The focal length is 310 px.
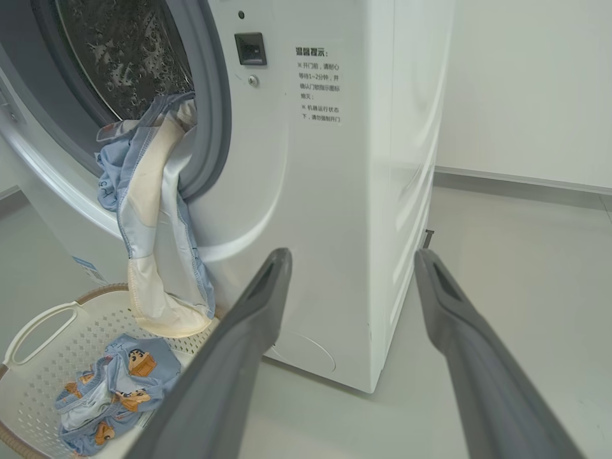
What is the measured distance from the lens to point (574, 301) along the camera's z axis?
0.555m

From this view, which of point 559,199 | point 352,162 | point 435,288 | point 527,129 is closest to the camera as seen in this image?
point 435,288

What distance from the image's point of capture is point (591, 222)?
0.729 m

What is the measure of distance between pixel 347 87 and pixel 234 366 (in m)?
0.178

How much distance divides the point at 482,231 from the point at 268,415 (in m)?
0.633

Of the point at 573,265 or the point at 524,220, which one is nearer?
the point at 573,265

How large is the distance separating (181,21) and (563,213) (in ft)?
3.147

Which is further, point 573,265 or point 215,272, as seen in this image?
point 573,265

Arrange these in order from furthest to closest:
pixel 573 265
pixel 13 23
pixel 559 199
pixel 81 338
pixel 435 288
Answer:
pixel 559 199 → pixel 573 265 → pixel 81 338 → pixel 13 23 → pixel 435 288

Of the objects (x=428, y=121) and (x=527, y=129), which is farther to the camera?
(x=527, y=129)

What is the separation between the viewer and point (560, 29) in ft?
1.899

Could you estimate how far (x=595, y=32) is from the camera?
1.825 ft

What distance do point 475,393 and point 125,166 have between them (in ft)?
1.320

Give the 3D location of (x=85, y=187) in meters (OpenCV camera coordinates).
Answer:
(-0.301, -0.058, 0.452)

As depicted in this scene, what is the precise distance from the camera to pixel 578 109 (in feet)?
2.120

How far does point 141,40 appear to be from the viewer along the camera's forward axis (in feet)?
1.494

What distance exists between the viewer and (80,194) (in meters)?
0.467

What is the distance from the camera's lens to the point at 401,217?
0.379 metres

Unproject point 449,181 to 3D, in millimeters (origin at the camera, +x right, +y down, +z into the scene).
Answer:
(454, -152, 956)

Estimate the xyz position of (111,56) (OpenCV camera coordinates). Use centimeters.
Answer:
(-26.1, -23.3, 43.8)

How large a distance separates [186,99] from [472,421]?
42.4cm

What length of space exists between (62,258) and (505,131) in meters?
1.161

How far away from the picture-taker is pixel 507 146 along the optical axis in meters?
0.759
